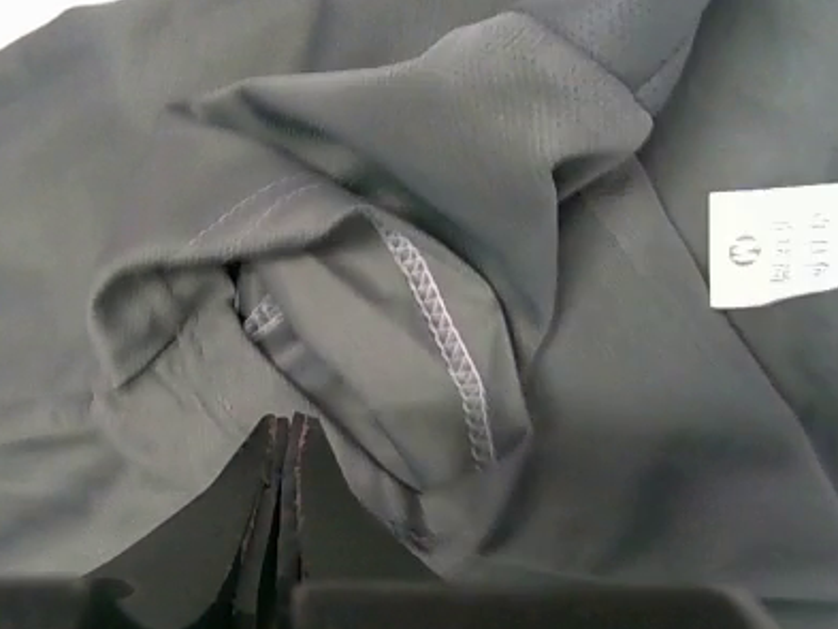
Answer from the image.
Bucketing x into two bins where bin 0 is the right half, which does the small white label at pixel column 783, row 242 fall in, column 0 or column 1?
column 0

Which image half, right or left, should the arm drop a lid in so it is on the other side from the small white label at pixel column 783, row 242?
left

